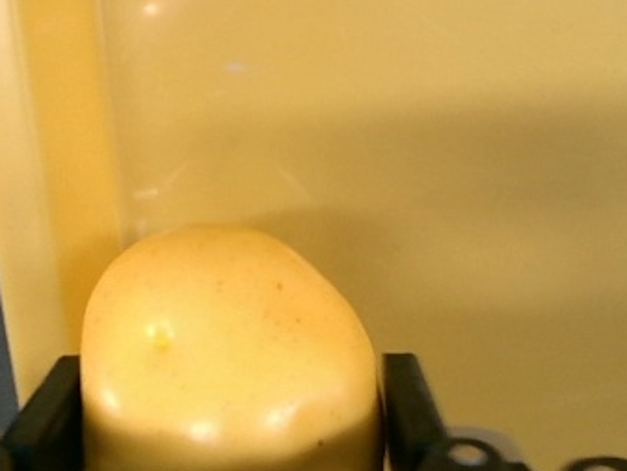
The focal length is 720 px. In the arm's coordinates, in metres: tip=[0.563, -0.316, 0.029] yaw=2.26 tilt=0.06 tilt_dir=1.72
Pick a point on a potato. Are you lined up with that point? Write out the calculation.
Potato: pixel (226, 343)
Going straight down, the gripper lands at: (239, 418)
Offset right in the picture ≈ -0.002 m
Offset up in the picture ≈ 0.028 m
Picture right, in the arm's axes = (cos(yaw), sin(yaw)) = (cos(2.26), sin(2.26)) = (-0.636, 0.772)
Picture up, in the arm's axes = (-sin(yaw), cos(yaw)) = (-0.772, -0.636)
Move = offset right × picture right + offset up × picture up = -0.002 × (-0.636, 0.772) + 0.028 × (-0.772, -0.636) = (-0.020, -0.019) m
New position = tip + move = (0.563, -0.316) + (-0.020, -0.019) = (0.543, -0.335) m
Length of the move = √((-0.020)² + (-0.019)²) = 0.028 m
Lined up (within 0.02 m)? 0.028 ≥ 0.02, so no
